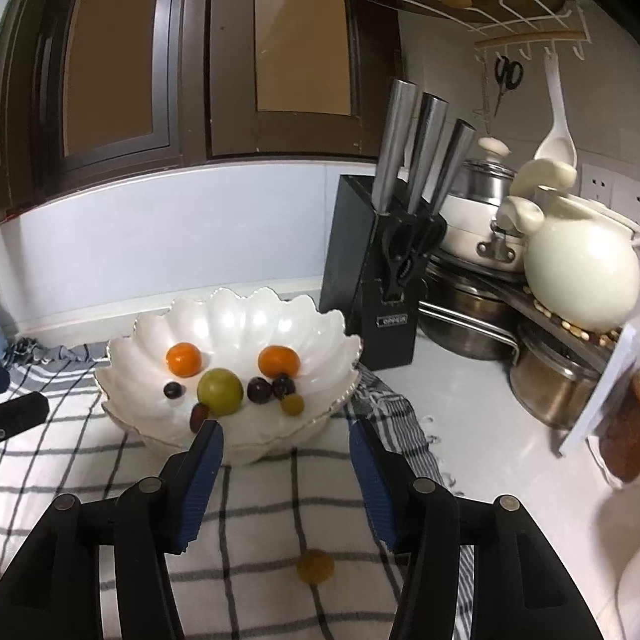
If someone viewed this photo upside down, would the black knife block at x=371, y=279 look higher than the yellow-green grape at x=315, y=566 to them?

No.

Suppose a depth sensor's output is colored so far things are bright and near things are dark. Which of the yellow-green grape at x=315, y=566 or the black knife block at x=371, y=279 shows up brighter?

The black knife block.

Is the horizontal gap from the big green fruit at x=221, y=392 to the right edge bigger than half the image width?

Yes.

